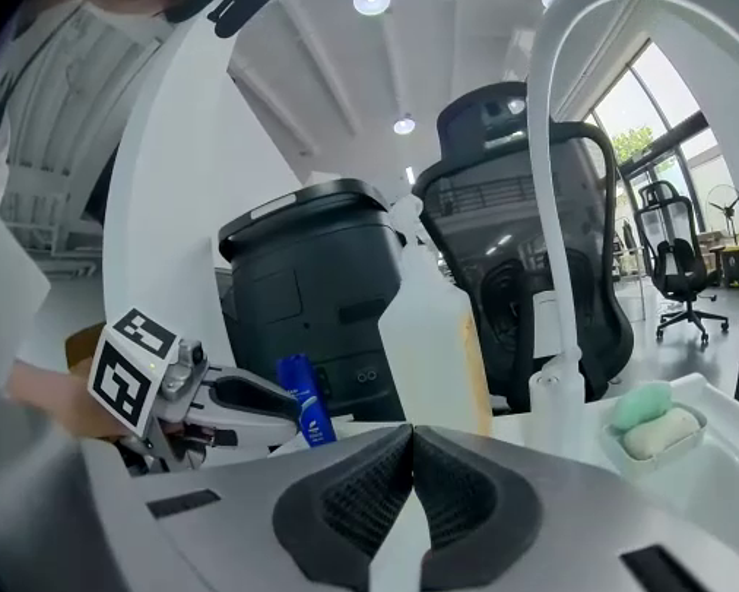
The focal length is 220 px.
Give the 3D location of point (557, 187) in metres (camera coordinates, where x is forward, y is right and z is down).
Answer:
(0.378, 0.419, -0.267)

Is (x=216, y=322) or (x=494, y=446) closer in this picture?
(x=494, y=446)

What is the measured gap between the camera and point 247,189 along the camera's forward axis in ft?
7.08

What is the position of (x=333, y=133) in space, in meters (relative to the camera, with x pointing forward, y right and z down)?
(5.683, -1.155, -4.573)

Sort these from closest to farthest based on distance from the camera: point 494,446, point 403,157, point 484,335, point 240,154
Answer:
1. point 494,446
2. point 484,335
3. point 240,154
4. point 403,157

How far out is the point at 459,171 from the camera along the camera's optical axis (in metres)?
0.47

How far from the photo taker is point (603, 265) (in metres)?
0.37

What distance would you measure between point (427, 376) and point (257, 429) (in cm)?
16.0

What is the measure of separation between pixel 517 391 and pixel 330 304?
527 millimetres

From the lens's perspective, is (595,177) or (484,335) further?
(484,335)

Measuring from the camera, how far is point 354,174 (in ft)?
19.79

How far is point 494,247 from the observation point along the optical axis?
19.71 inches

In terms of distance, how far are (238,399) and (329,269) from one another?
1.285 feet

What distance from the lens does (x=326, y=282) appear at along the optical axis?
56.5 centimetres

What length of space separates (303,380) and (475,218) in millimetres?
517

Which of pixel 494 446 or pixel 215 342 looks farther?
pixel 215 342

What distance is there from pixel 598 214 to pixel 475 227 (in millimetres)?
313

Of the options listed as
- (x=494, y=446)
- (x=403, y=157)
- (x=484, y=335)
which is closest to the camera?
(x=494, y=446)

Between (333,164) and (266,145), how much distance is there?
3974 mm

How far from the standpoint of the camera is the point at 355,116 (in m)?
5.25

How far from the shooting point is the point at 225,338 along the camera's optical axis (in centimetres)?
56.0

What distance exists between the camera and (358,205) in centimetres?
57.0

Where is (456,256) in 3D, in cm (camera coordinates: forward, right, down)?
(55.4, 22.7, -10.8)
